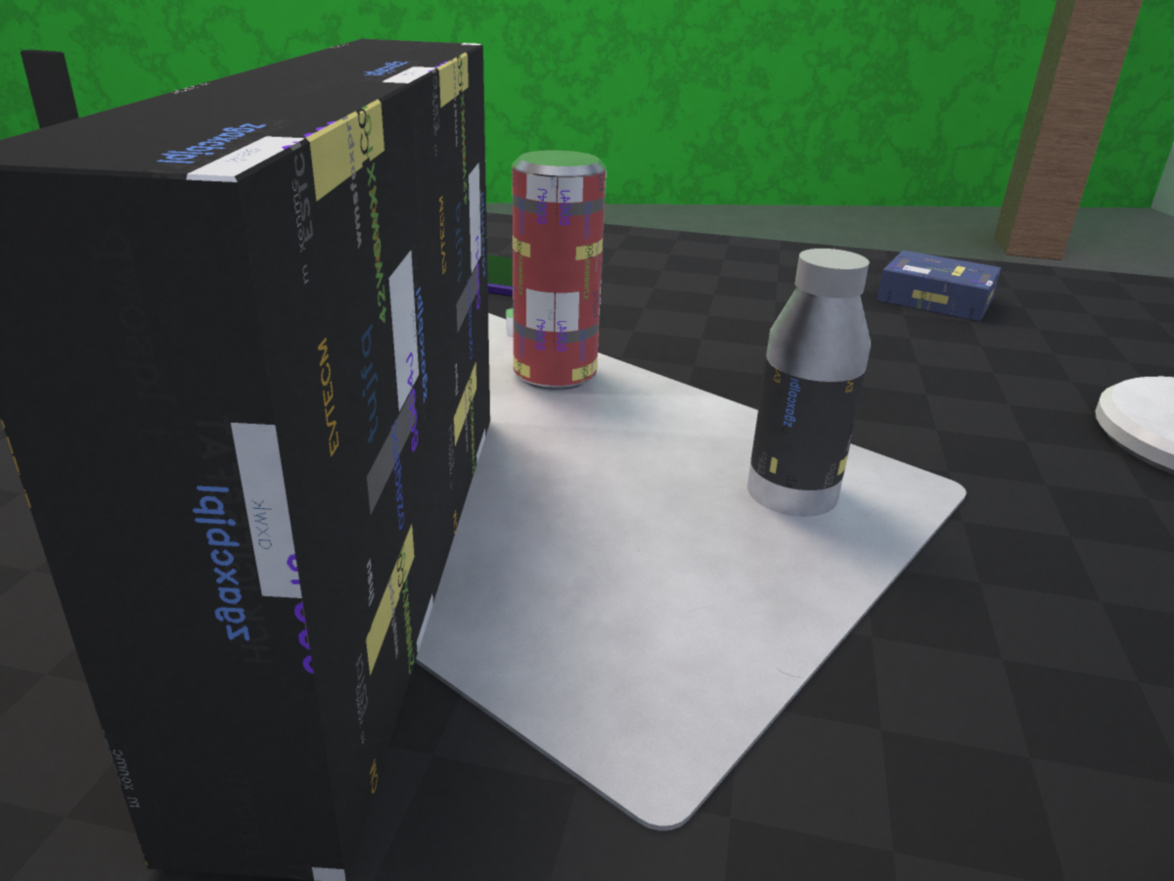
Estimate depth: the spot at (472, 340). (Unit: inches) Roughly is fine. 16
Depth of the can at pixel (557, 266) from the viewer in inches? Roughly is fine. 19
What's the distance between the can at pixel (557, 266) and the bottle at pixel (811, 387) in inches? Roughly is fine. 7
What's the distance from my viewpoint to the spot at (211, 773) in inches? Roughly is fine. 9
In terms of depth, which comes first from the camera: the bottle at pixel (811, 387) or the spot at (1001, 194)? bottle at pixel (811, 387)
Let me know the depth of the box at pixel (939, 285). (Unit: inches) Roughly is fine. 27
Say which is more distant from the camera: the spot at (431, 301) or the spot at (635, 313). spot at (635, 313)
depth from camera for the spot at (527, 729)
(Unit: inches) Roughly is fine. 12
